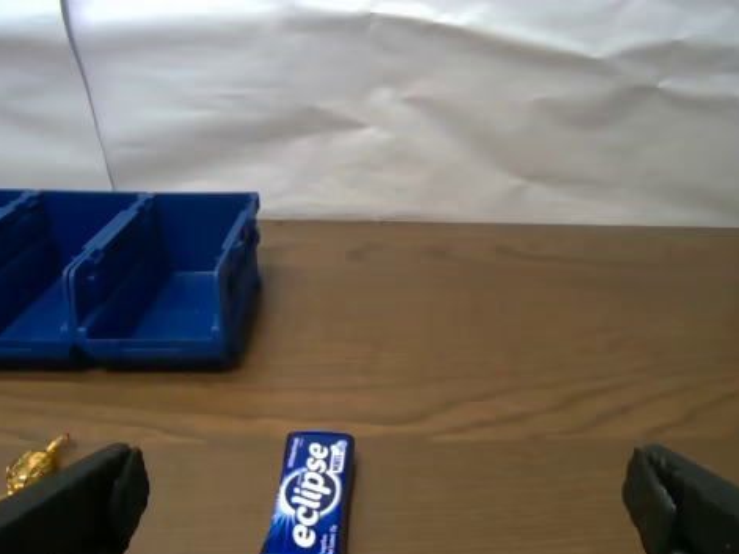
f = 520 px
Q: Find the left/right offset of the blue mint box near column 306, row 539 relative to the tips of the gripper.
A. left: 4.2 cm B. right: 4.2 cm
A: A. left: 4.2 cm
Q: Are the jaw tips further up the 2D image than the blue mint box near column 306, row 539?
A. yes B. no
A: A. yes
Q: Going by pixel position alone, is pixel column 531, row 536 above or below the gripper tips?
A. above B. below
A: B. below
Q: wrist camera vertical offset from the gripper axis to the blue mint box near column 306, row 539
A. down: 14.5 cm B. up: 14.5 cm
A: A. down: 14.5 cm
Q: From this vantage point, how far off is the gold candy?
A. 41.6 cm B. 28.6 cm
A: B. 28.6 cm
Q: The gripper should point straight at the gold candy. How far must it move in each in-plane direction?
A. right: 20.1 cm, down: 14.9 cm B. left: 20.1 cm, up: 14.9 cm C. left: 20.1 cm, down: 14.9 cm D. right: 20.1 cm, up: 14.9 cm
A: C. left: 20.1 cm, down: 14.9 cm
